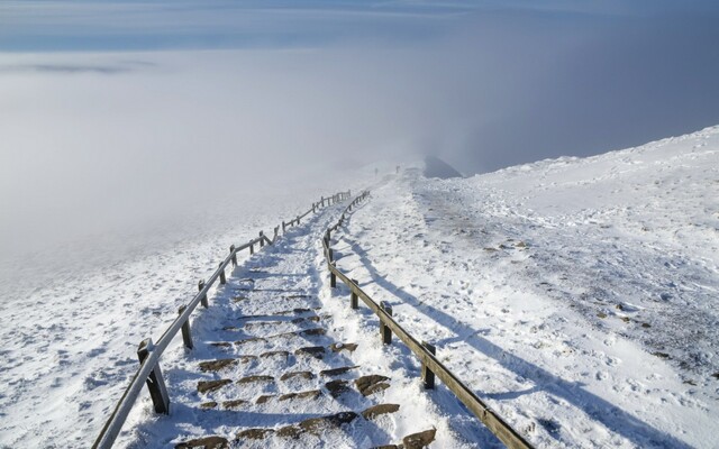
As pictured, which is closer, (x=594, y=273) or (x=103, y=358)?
(x=103, y=358)

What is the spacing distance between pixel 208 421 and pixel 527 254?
11.1m

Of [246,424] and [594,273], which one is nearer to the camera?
[246,424]

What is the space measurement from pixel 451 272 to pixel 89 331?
11.3 meters

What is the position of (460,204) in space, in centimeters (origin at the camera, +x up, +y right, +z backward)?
(137, 700, -2578)

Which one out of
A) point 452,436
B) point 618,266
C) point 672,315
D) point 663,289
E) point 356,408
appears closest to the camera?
point 452,436

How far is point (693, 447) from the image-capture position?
181 inches

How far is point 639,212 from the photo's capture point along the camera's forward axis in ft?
55.2

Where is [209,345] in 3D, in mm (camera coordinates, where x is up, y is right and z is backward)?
(-2624, -3258, -8047)

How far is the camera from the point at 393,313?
9.63m

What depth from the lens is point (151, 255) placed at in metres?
25.1

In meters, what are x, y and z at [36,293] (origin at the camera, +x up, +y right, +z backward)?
(-3.43, -16.02, -18.38)

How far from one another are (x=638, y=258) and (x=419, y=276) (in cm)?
701

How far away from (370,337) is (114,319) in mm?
9087

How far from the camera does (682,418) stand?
5.03 m

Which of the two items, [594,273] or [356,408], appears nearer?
[356,408]

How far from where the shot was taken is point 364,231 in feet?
68.5

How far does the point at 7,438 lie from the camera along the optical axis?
555cm

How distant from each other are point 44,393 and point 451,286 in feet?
31.7

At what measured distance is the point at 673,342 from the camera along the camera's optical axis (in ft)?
22.3

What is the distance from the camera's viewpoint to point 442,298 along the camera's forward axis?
10062mm

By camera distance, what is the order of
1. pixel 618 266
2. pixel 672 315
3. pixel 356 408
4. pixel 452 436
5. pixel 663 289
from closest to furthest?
pixel 452 436, pixel 356 408, pixel 672 315, pixel 663 289, pixel 618 266

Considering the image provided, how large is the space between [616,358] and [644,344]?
0.79 meters
